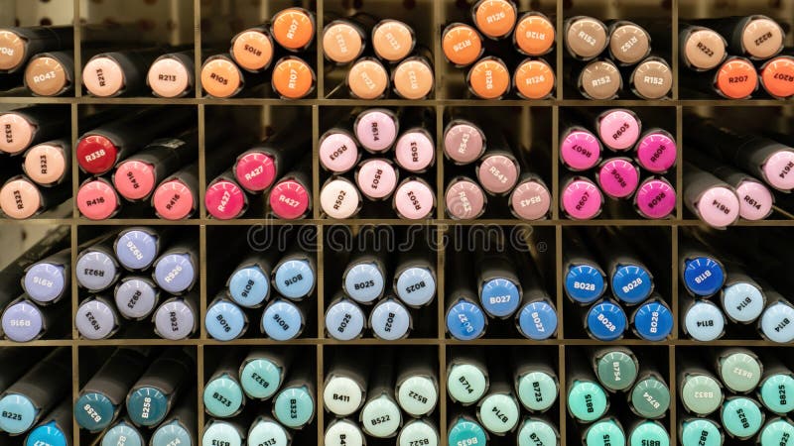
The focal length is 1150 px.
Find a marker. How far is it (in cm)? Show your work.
Pixel: (381, 399)
Endpoints: (379, 437), (383, 350)
Size in the image = √((383 − 379)² + (437 − 350)²) = 87 px
Real size ≈ 3.3 cm
Depth = focal length × real size ÷ size in the image = 1150 × 3.3 ÷ 87 = 43.6 cm
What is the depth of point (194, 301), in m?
0.440
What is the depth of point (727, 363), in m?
0.434
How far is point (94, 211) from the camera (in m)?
0.431
